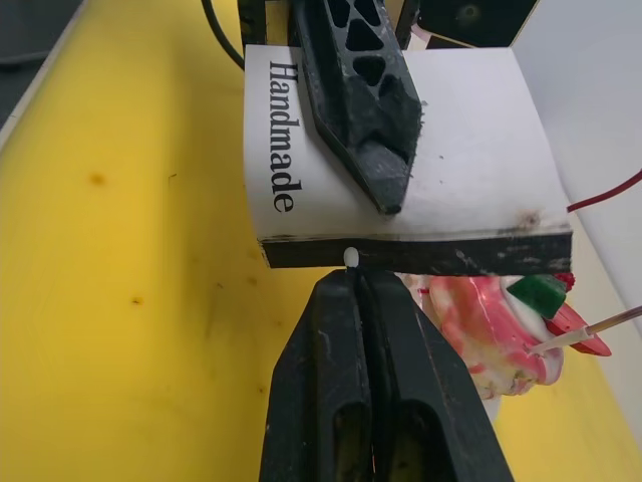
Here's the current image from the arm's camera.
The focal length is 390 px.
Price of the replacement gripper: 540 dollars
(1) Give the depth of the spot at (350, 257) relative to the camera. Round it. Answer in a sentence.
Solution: The z-distance from the camera to the spot at (350, 257) is 10 cm.
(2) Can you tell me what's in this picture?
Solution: Black gripper jaws with a small white tip between them are seen close up over a yellow surface, with a white card printed with a word and a colourful pink, red and green object behind.
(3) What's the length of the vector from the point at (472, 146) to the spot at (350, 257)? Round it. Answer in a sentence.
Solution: The estimated distance from the spot at (350, 257) to the point at (472, 146) is 4 cm.
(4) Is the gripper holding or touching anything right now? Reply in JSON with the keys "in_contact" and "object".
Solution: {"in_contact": "unclear", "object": "possibly a small item with a rounded white tip, seen between the dark jaws"}
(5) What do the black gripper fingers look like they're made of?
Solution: They look like they're made of hard black plastic.
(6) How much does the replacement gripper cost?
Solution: The replacement gripper costs 540 dollars.
